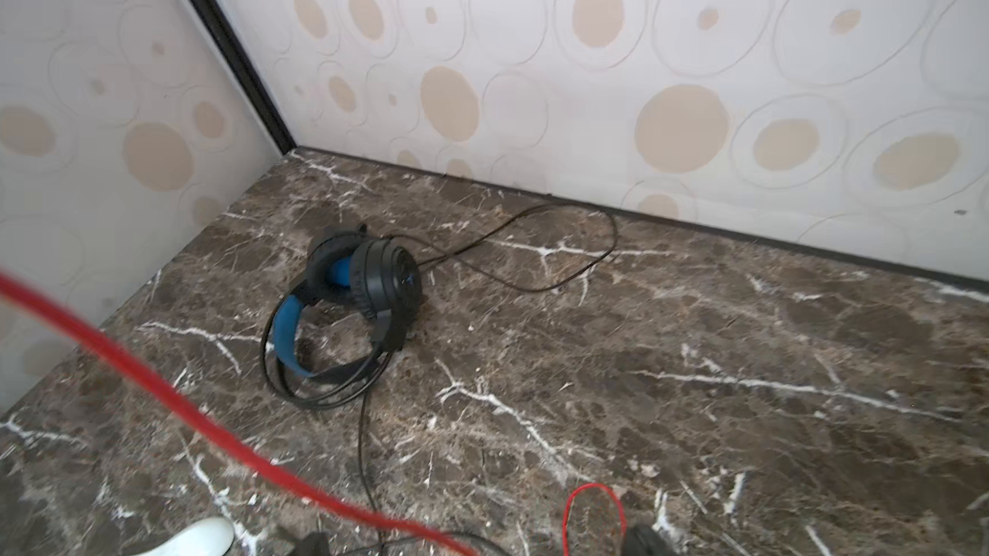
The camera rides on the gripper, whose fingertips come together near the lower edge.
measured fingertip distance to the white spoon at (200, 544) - 42.2cm
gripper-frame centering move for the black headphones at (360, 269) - 12.9cm to the left, 5.3cm down
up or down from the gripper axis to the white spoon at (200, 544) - down
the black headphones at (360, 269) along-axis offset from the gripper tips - 35.4cm
